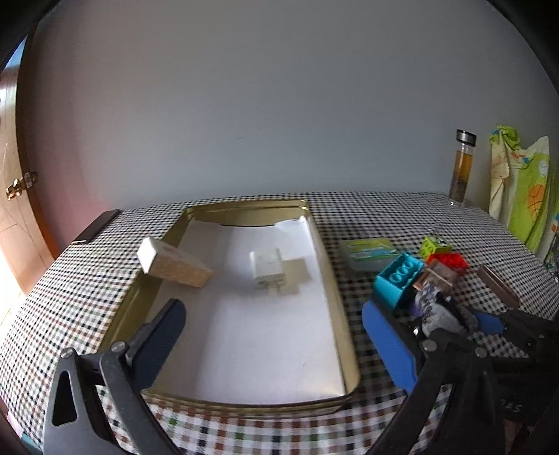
| measured depth of the point at (152, 329) | 2.9 inches. |
| nearer the camera, the point at (177, 95) or the point at (311, 324) | The point at (311, 324). |
| farther of the point at (291, 287) and the point at (168, 257) | The point at (291, 287). |
